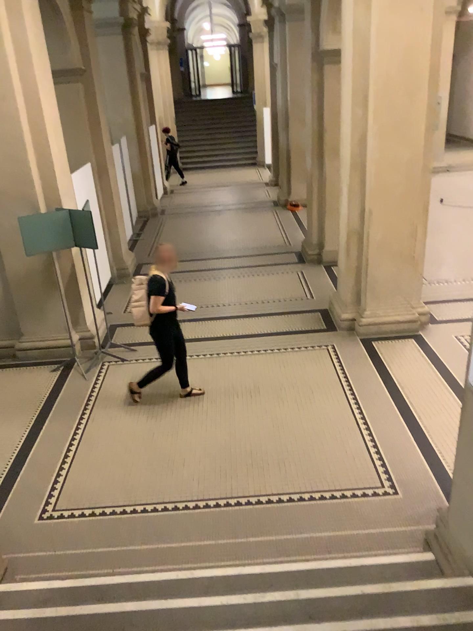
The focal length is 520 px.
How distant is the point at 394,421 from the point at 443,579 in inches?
73.6

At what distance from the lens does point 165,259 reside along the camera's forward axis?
4.81m

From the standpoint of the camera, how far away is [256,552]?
3490mm

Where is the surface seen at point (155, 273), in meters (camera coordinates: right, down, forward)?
(-0.73, -0.32, 4.77)

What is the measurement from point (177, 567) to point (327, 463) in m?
1.53

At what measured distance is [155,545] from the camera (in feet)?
12.0

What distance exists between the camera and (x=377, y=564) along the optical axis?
322 centimetres

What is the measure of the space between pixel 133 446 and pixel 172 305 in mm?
1303

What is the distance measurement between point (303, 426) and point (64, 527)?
2160 millimetres

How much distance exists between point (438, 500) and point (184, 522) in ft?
6.15

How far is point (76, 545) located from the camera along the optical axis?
146 inches

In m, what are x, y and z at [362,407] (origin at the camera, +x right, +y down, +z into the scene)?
(1.20, 0.93, 4.98)

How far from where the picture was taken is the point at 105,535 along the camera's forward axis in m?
3.77

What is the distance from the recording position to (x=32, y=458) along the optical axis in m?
4.58

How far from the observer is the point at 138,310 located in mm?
4797

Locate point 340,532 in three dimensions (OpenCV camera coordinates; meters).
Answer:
(0.73, 1.56, 3.65)

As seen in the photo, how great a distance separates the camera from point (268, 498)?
4.01 metres
